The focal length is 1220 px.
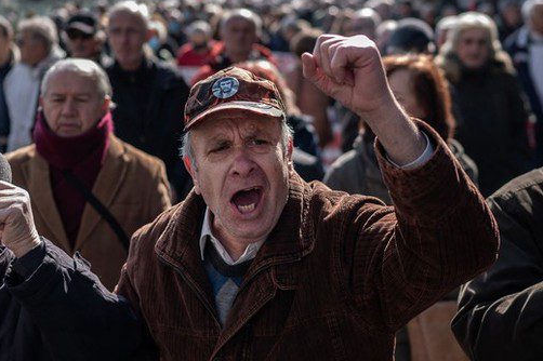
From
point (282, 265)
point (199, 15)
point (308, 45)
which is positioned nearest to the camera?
point (282, 265)

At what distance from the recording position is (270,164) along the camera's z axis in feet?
9.63

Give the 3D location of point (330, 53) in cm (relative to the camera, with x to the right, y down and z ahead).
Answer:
(12, -26, 253)

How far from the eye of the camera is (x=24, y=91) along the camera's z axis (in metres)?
8.33

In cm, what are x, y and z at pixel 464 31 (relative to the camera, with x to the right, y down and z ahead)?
(118, -91, 752)

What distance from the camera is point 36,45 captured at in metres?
8.42

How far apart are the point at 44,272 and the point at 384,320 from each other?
807 mm

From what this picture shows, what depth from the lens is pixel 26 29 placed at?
8476 millimetres

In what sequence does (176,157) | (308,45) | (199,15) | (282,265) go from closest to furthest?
(282,265), (176,157), (308,45), (199,15)

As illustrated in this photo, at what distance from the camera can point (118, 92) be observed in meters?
7.23

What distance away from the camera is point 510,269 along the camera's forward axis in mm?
3266

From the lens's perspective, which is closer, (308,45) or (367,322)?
(367,322)

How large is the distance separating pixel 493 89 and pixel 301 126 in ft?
4.52

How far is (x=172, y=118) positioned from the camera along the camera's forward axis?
7.08 meters

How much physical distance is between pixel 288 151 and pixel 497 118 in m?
4.56

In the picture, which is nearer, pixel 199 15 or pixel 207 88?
pixel 207 88

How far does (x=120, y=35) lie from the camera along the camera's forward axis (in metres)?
7.36

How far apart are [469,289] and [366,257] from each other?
60 cm

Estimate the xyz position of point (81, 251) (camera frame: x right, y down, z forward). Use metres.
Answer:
(-0.77, 0.29, 4.91)

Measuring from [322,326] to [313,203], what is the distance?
303 millimetres

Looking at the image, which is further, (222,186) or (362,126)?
(362,126)

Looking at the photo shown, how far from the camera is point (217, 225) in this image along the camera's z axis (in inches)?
119

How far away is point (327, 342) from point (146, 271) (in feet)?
1.69
